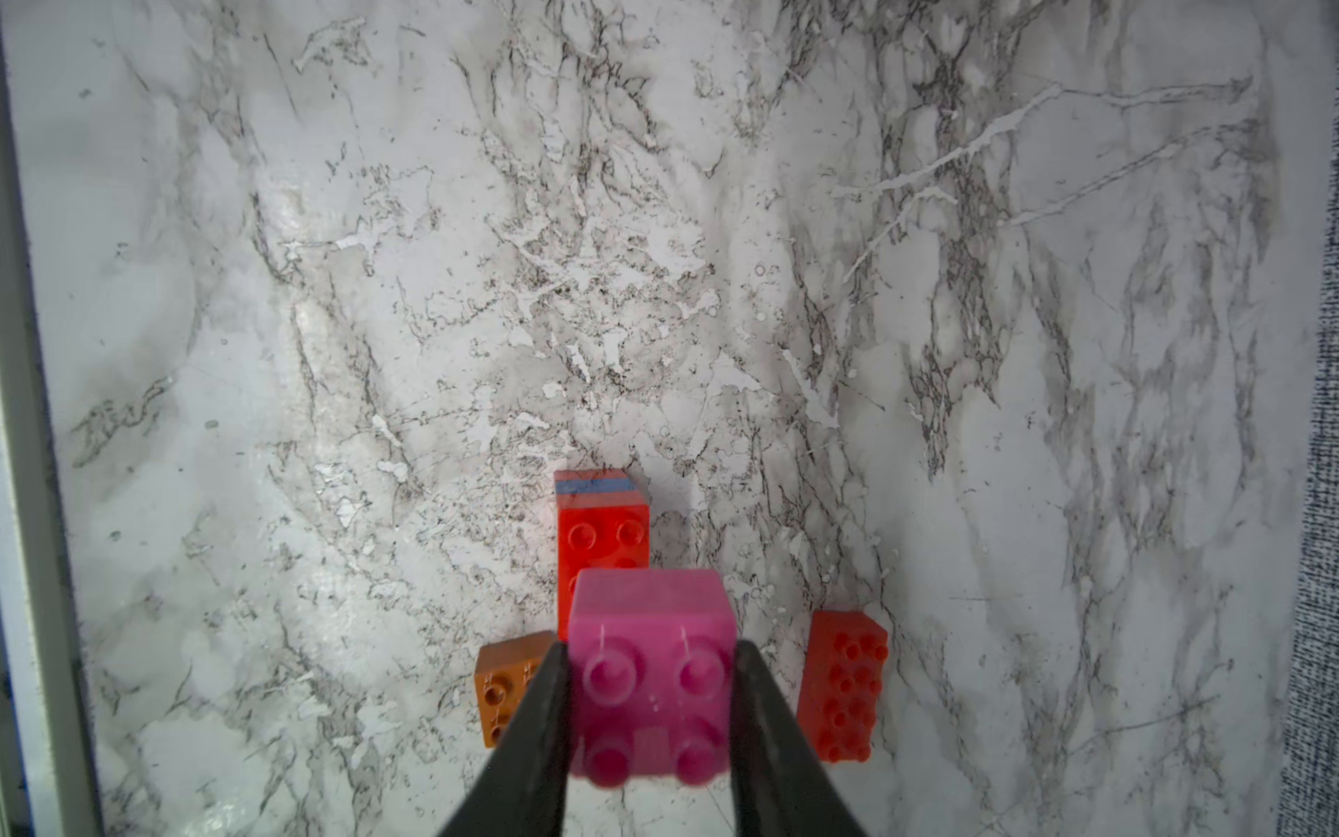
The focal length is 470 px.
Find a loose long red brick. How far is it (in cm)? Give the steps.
Position in the image: (843, 684)
Endpoints: (802, 680), (880, 693)
Apparent size = sqrt((880 - 802)^2 + (693 - 680)^2) = 79 px
Real size: about 3.8 cm
Depth = focal length * real size / apparent size = 470 * 3.8 / 79 = 22.6 cm
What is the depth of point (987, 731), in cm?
28.4
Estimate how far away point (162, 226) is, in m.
0.174
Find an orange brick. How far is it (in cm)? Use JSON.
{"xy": [504, 684], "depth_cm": 19.3}
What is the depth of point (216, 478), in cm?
18.2
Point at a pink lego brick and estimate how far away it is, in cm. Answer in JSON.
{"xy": [648, 674], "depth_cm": 8.6}
